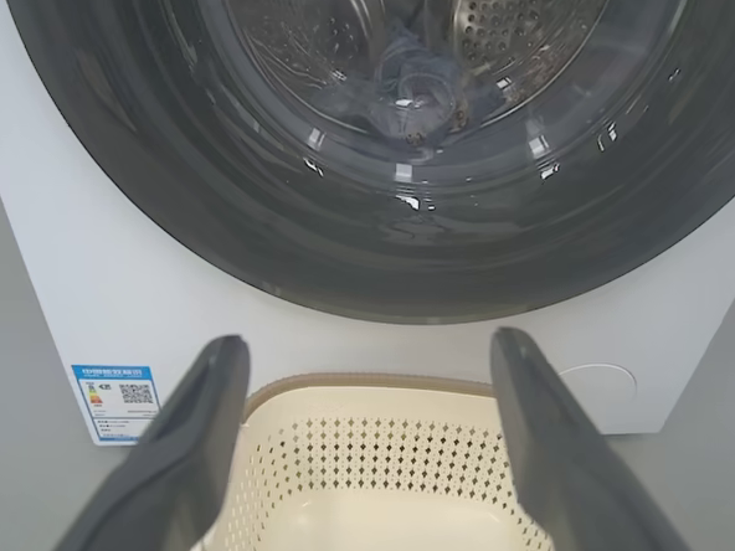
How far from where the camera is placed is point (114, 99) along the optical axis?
35.4 cm

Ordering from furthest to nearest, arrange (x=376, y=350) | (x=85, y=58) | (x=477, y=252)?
(x=376, y=350), (x=477, y=252), (x=85, y=58)

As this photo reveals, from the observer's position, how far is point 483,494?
1.926ft

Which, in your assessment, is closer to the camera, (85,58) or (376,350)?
(85,58)

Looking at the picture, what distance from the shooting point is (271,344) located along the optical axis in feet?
1.73

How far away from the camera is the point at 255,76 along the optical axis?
0.39 metres

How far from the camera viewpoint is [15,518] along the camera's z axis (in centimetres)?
57.2

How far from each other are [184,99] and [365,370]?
28.6 centimetres

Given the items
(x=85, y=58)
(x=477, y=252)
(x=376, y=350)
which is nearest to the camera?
(x=85, y=58)

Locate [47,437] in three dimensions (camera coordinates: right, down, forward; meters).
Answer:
(-0.322, 0.165, 0.638)

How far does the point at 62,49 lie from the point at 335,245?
0.20 meters

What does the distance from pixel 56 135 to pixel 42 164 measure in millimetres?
26

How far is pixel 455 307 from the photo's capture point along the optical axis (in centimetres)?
45.2

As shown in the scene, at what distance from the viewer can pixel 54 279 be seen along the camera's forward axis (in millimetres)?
478

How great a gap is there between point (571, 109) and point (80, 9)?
309 mm

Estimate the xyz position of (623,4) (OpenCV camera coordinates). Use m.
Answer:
(0.161, -0.169, 0.367)

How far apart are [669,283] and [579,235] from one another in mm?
148

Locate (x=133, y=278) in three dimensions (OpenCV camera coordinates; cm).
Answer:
(-17.8, 0.3, 47.7)

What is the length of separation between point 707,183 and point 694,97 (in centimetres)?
6.0

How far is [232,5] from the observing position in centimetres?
36.8

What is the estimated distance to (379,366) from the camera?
1.810 ft

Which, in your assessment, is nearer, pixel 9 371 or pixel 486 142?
pixel 486 142

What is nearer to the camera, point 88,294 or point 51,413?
point 88,294
